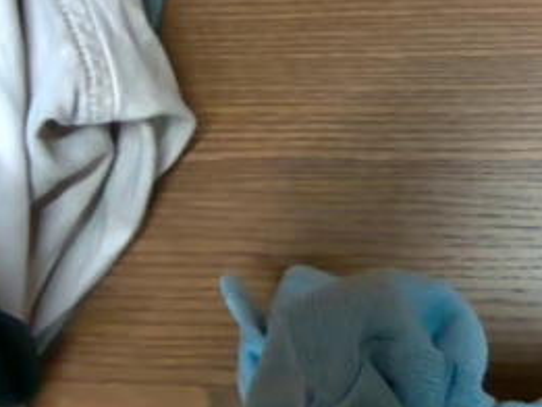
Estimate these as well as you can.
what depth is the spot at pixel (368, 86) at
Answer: About 266 mm
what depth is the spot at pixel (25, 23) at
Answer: About 232 mm
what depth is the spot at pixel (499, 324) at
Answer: About 241 mm
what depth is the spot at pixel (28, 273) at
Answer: About 249 mm
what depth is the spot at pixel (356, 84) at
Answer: About 268 mm
